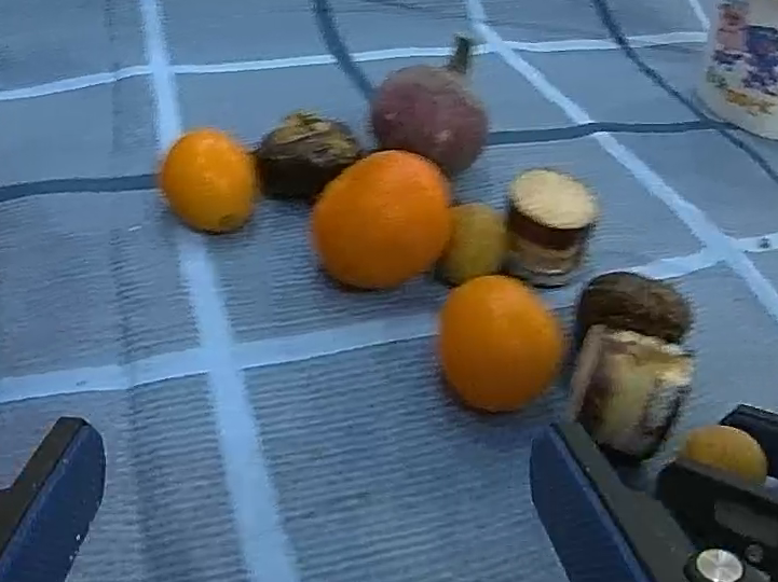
**Question:** If the aim is to nudge the large orange at pixel x=381, y=221 so it ends up further from the mug, should the gripper contact the large orange at pixel x=381, y=221 on its right or left side from the camera's perspective?
**Answer:** right

**Question:** In this photo, which way should my eyes move to go from the large orange at pixel x=381, y=221 to the mug, left or right?
**Answer:** right

**Question:** In the OpenGL convention, where the camera looks down the negative z axis, which object has a z value nearer to zero, the large orange at pixel x=381, y=221 or the mug?
**Answer:** the large orange

